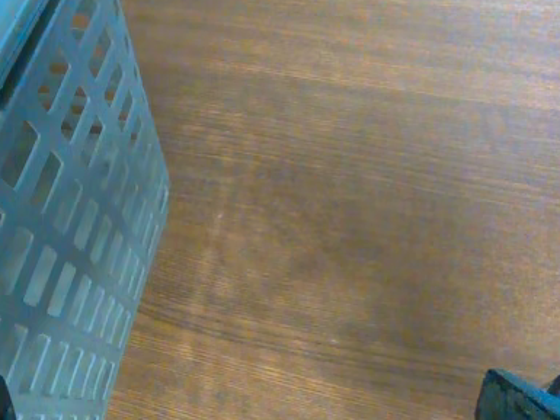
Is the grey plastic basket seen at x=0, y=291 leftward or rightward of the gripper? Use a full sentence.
Relative to my fingers, the grey plastic basket seen at x=0, y=291 is on my left.

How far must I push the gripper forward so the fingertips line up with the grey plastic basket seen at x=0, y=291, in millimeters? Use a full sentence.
In the gripper's forward direction, the gap from the tips to the grey plastic basket seen at x=0, y=291 measures 87 millimeters.

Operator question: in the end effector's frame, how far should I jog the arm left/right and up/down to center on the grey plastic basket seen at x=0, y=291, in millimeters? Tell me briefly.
Go 99 millimeters left and 32 millimeters down.

